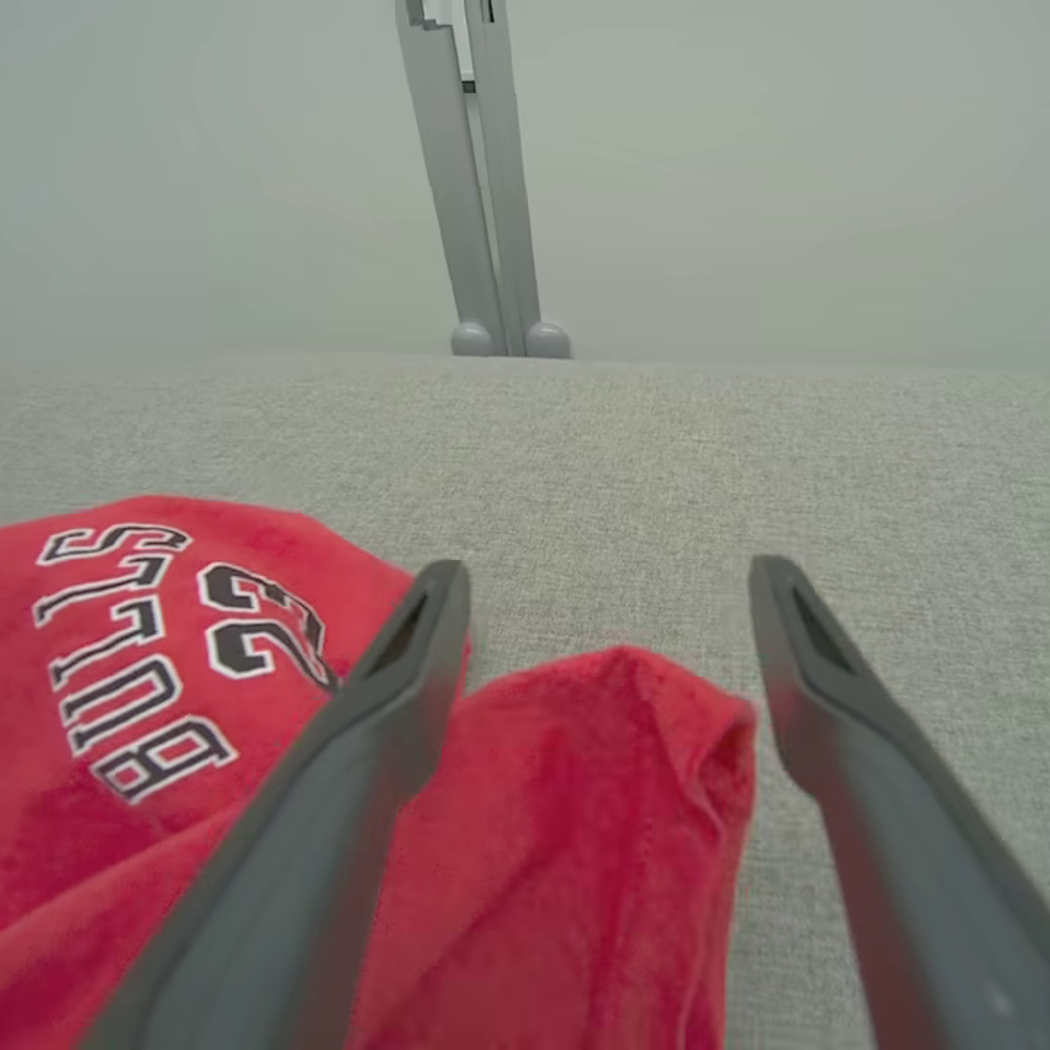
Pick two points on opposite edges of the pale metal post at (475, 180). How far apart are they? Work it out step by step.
True size ~ 7.7 cm
Opposite edges: (431, 188), (523, 172)
Apparent size = sqrt((523 - 431)**2 + (188 - 172)**2) = 93 px
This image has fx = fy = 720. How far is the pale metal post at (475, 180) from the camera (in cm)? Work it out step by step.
Depth = focal length * true size / apparent size = 720 * 7.7 / 93 = 59.6 cm
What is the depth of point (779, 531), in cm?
22.9
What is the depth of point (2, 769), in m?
0.13
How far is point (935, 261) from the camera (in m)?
0.55
